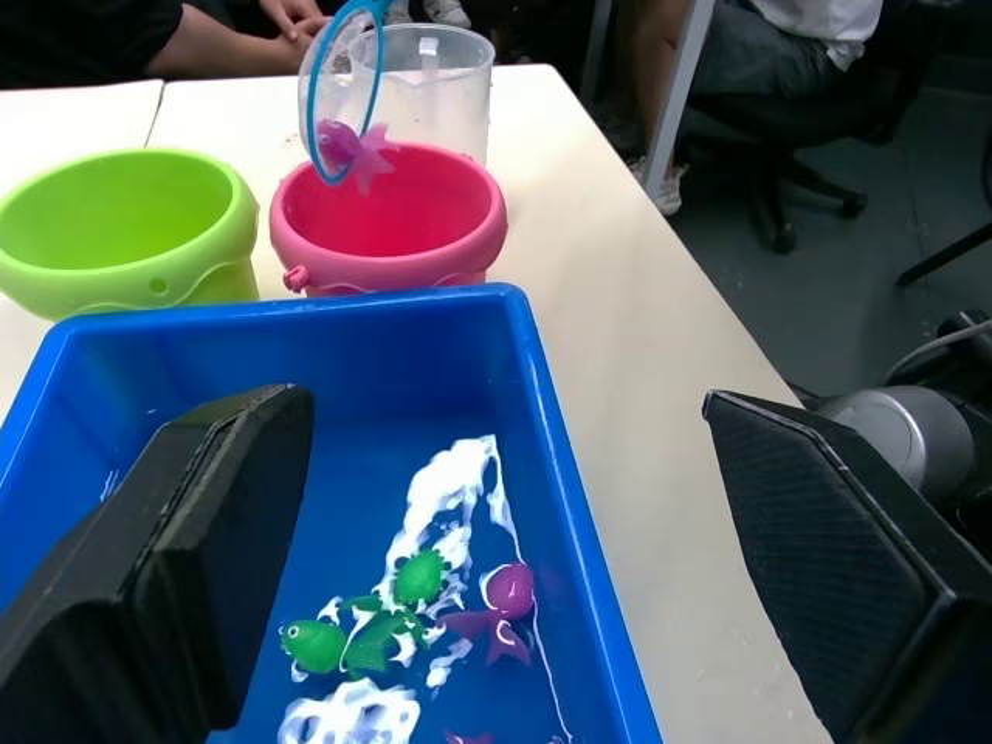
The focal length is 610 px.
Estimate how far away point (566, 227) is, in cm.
41.9
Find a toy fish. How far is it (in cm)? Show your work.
Pixel: (343, 148)
Endpoints: (323, 119), (388, 171)
Apparent size = sqrt((388 - 323)**2 + (171 - 119)**2) = 83 px
Real size ~ 3.8 cm
Depth = focal length * real size / apparent size = 610 * 3.8 / 83 = 27.9 cm
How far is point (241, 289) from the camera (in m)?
0.27
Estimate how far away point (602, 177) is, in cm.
46.5
